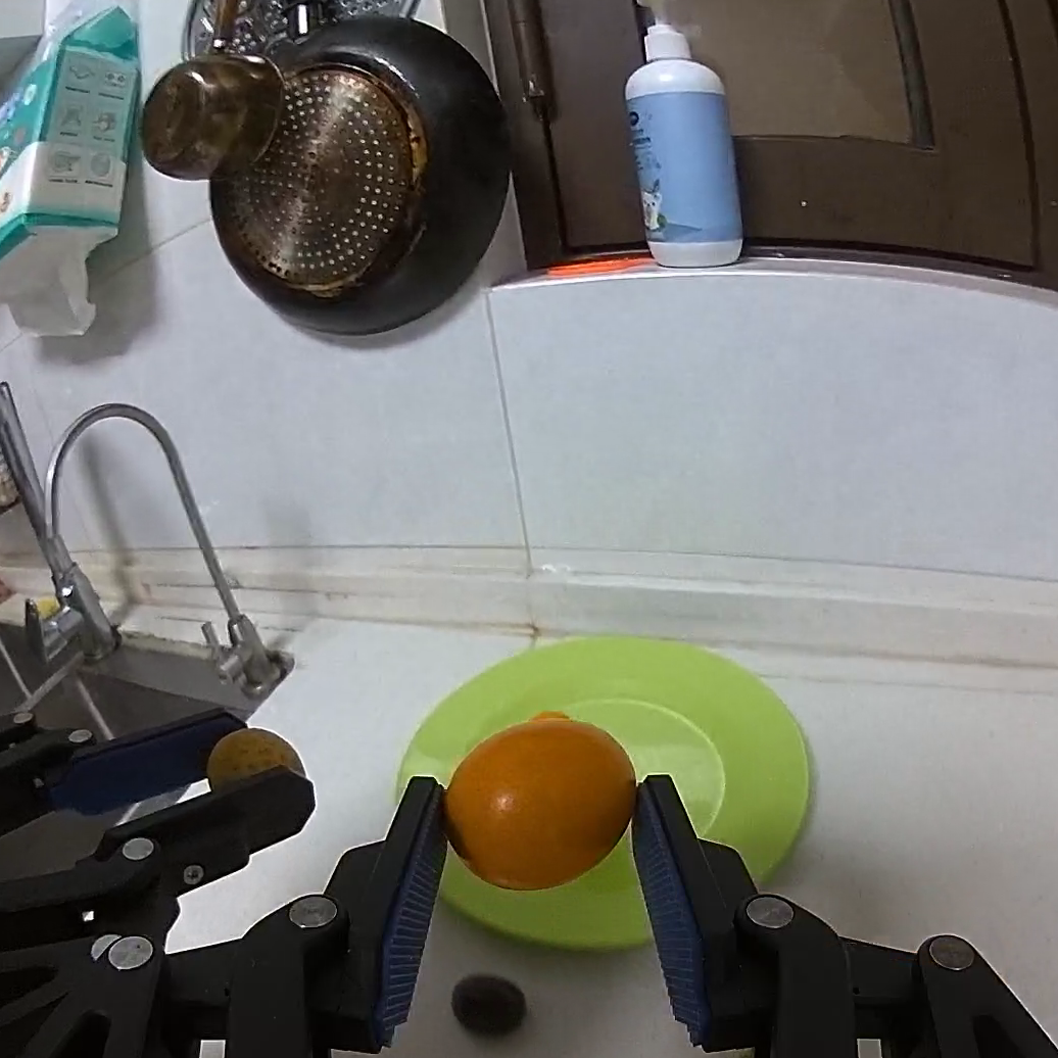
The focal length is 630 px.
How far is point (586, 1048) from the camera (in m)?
0.215
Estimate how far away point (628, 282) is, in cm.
32.4
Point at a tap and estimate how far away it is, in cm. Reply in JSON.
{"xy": [243, 661], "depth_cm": 46.3}
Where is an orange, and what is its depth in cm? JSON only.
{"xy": [538, 804], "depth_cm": 11.0}
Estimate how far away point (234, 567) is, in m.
0.555
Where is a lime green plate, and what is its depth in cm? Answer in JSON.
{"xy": [685, 712], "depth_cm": 36.4}
